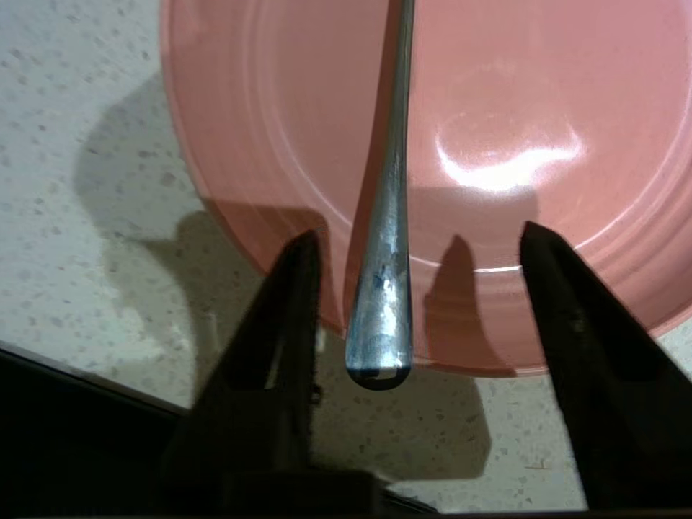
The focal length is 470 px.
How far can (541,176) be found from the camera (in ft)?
0.49

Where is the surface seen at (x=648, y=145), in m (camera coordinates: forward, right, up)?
(0.145, 0.098, 0.037)

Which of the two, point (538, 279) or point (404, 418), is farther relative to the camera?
point (404, 418)

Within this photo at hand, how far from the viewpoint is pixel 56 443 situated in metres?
0.17

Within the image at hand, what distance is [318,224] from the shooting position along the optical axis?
0.15m

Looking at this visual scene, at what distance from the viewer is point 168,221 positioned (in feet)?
0.54

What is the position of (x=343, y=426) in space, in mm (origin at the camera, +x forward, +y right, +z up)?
(167, -1, -60)

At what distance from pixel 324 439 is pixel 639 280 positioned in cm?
11.9

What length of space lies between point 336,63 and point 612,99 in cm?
9.0

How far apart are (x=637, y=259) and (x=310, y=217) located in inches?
4.14

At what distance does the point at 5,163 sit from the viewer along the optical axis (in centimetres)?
16.4

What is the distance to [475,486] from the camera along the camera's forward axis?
16.8 cm

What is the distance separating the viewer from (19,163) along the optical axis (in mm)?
164

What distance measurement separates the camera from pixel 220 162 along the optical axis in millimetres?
140

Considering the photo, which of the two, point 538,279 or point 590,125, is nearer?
point 538,279

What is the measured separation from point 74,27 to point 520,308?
0.568ft

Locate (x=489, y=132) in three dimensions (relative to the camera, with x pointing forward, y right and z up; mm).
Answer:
(149, 46, 41)

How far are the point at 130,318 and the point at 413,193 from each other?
106 mm

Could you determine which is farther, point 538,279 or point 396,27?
point 396,27

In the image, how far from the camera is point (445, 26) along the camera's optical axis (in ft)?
0.48
